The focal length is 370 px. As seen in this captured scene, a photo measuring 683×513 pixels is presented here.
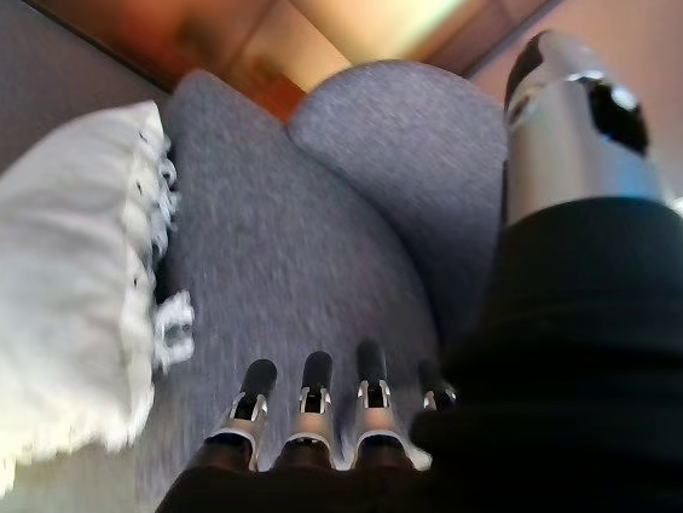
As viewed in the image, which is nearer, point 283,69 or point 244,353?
point 244,353

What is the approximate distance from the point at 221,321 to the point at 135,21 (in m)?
1.054

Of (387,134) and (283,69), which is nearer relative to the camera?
(387,134)

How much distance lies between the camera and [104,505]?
0.560 metres

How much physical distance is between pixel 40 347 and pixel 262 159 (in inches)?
15.84

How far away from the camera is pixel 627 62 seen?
0.960 m

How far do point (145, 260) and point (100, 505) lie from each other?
428mm

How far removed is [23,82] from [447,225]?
1.009m

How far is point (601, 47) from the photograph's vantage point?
1.021 m

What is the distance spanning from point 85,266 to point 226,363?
16.8cm

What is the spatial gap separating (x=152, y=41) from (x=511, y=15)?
1.093 metres

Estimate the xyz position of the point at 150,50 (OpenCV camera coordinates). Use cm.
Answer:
(-55.6, -60.1, 111.0)

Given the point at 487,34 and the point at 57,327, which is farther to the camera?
the point at 487,34

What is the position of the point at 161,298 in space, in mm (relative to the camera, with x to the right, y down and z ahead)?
(-212, 50, 437)

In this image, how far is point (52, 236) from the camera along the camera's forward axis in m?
0.375

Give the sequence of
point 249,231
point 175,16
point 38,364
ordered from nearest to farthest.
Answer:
1. point 38,364
2. point 249,231
3. point 175,16

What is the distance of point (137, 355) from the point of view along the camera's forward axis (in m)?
0.350

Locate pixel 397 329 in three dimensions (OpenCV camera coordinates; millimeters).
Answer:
(101, 132, 658)

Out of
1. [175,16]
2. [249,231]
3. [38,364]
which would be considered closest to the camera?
[38,364]

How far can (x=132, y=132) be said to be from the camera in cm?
49.5

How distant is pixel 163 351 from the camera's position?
0.373 meters

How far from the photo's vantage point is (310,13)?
1.105 meters

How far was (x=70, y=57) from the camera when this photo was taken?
969 mm
